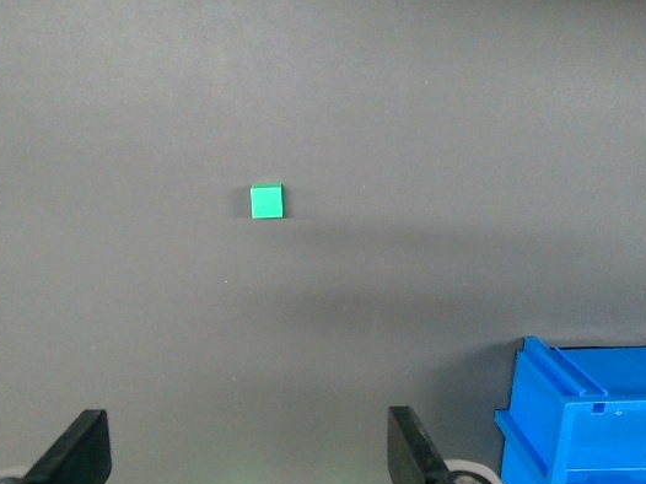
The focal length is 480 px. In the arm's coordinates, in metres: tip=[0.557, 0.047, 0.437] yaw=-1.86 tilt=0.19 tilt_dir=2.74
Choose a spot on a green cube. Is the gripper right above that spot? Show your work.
Green cube: at (267, 195)
Where the gripper would land: (278, 215)
Offset right in the image ~ -0.013 m
Offset up in the image ~ 0.023 m
Image right, in the arm's axes = (cos(yaw), sin(yaw)) = (cos(-1.86), sin(-1.86)) = (-0.285, -0.958)
Image up, in the arm's axes = (-sin(yaw), cos(yaw)) = (0.958, -0.285)
Move = offset right * image right + offset up * image up = -0.013 * (-0.285, -0.958) + 0.023 * (0.958, -0.285) = (0.026, 0.006) m
Goal = tip + move = (0.557, 0.047) + (0.026, 0.006) = (0.583, 0.053) m
Distance to move = sqrt(0.026**2 + 0.006**2) = 0.027 m
Lined up (within 0.02 m)? 0.027 >= 0.02, so no
